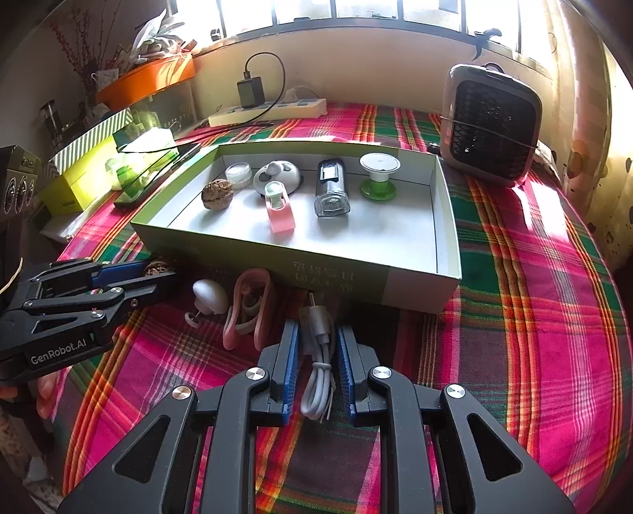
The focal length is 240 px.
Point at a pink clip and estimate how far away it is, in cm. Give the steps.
Pixel: (256, 277)
Edge pixels: (231, 306), (272, 313)
Size in pixels = sqrt((272 - 231)^2 + (313 - 306)^2) = 42 px
Actual size ≈ 2.3 cm
Depth = focal length * actual size / size in pixels = 240 * 2.3 / 42 = 13.1 cm
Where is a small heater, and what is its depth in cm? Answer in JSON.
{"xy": [491, 115], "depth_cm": 16.4}
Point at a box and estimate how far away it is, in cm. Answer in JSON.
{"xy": [394, 252], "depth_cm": 16.3}
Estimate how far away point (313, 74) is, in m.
0.424
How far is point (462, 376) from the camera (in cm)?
10.5
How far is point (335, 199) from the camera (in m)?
0.180
